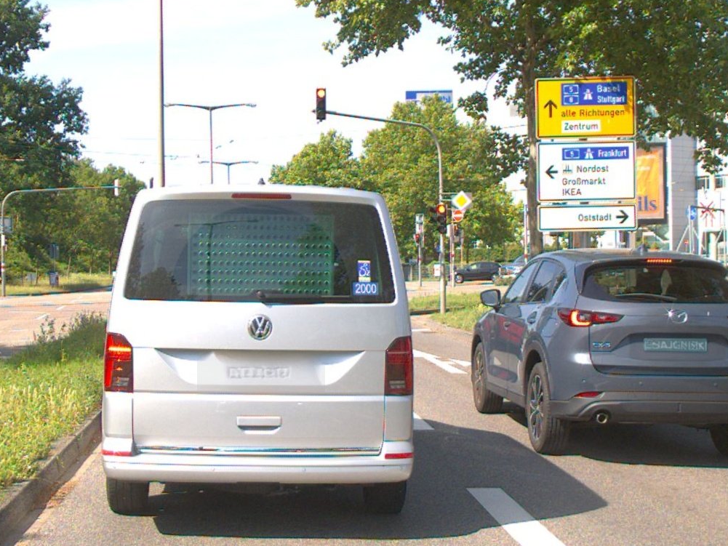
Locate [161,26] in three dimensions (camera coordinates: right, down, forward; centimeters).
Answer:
(-543, -632, 3122)

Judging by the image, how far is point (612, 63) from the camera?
27.7 metres

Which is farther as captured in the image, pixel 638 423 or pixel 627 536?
pixel 638 423

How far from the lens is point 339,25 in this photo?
25813 millimetres

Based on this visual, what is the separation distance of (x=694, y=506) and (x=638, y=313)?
5.63 ft

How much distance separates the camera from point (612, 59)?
27.5m

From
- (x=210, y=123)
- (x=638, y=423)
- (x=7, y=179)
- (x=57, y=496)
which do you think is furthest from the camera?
(x=7, y=179)

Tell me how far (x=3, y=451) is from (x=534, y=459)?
4.20m

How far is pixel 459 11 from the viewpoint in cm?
2639

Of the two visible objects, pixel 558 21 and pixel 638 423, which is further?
pixel 558 21

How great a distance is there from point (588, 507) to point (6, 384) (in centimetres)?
608

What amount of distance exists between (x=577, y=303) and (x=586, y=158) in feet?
48.6

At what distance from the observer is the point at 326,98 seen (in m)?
31.7

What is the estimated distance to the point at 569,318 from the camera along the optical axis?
9.51 metres

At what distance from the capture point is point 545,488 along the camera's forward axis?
827 cm

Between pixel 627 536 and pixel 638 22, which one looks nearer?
pixel 627 536

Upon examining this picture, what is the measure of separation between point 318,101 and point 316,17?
5621mm

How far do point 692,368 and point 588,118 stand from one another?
15299 mm

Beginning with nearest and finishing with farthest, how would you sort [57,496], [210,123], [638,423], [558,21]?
[57,496]
[638,423]
[558,21]
[210,123]

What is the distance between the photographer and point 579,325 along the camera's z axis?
366 inches

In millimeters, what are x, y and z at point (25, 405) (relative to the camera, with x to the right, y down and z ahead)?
(-2825, 1057, 9661)

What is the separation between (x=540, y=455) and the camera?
9782mm

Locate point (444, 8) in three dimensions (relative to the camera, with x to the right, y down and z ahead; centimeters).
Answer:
(178, -565, 2639)
